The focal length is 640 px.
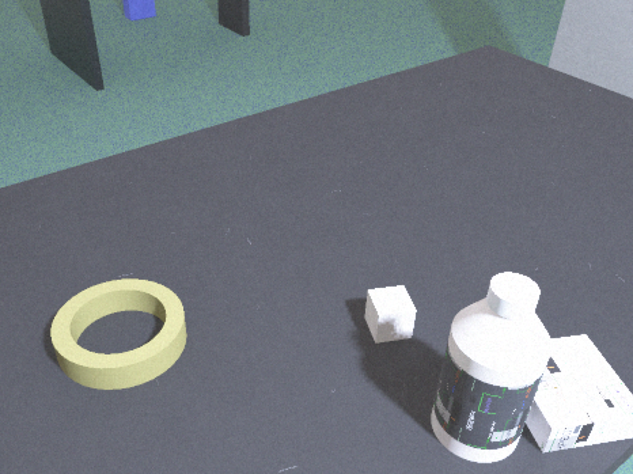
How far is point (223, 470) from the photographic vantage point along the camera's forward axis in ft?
1.428

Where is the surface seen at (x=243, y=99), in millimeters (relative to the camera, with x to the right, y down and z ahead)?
(-314, -592, 2757)

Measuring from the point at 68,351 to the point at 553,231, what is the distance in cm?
49.6

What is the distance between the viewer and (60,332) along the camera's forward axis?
19.82 inches

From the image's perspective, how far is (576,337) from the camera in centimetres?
51.4

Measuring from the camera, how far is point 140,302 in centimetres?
55.5

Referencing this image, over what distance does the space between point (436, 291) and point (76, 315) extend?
0.320 meters

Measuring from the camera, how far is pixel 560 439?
450 mm

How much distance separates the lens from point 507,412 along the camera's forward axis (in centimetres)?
41.6

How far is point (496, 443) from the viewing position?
17.15 inches

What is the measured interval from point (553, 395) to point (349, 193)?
344 mm

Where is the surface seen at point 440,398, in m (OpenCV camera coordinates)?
(0.088, 0.114, 0.448)

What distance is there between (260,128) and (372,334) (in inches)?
16.07

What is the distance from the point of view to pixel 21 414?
466 millimetres

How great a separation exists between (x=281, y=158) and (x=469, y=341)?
44.6 cm

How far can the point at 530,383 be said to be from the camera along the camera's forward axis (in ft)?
1.328

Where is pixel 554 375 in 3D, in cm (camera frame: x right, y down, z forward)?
(18.0, 10.5, 48.0)

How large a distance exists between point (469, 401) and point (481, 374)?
0.028 m
